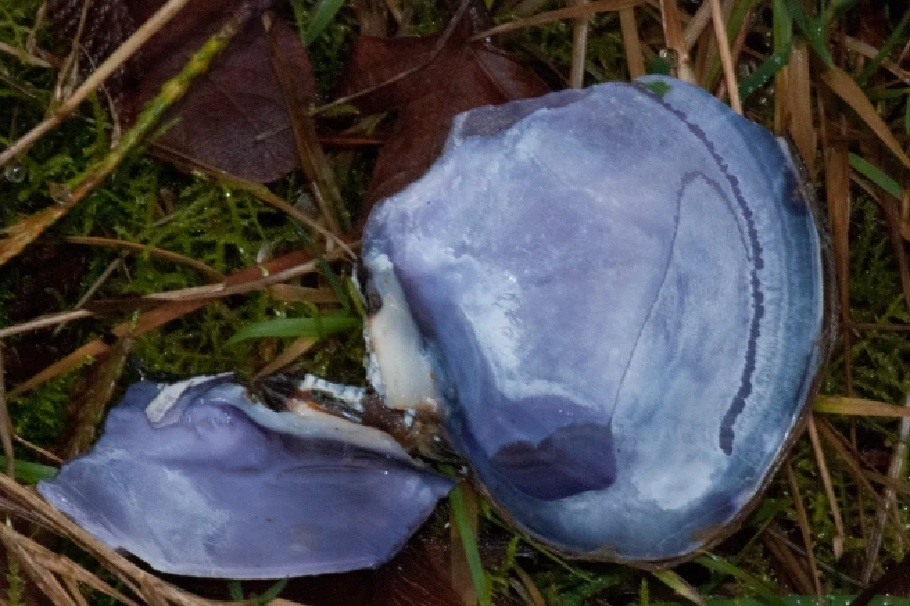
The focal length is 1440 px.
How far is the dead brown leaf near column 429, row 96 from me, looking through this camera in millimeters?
151
